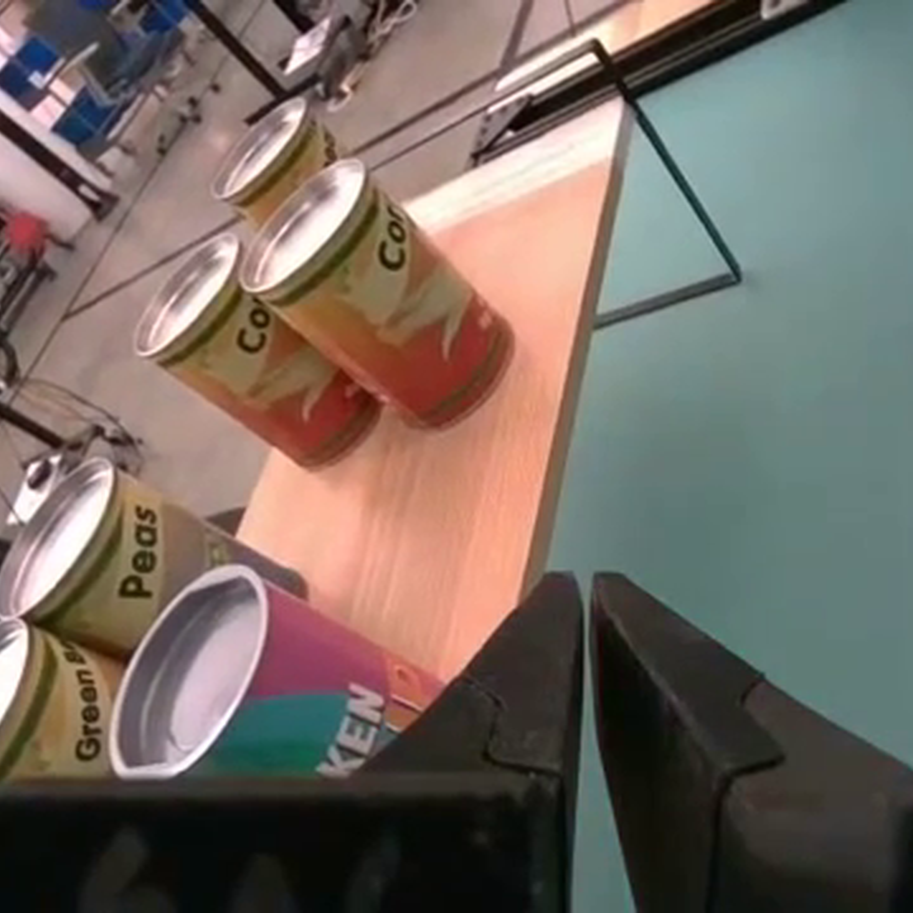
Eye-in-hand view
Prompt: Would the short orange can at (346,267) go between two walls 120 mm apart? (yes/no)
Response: yes

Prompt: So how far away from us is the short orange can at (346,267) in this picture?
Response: 304 mm

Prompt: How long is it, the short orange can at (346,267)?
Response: 115 mm

